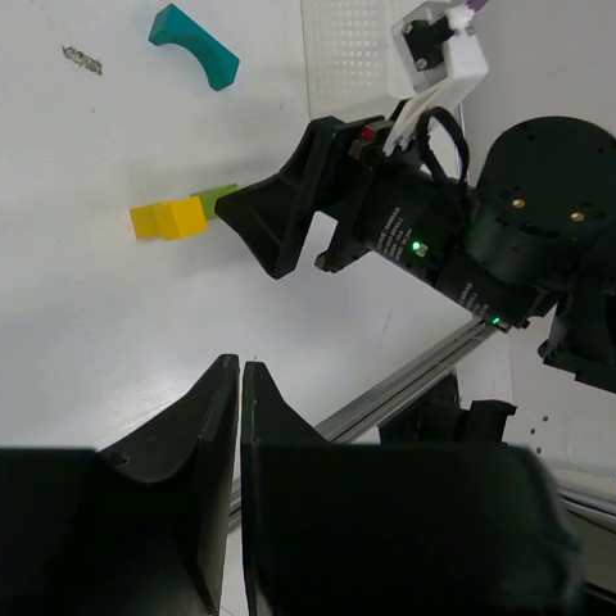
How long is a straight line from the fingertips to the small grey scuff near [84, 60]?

32.8 cm

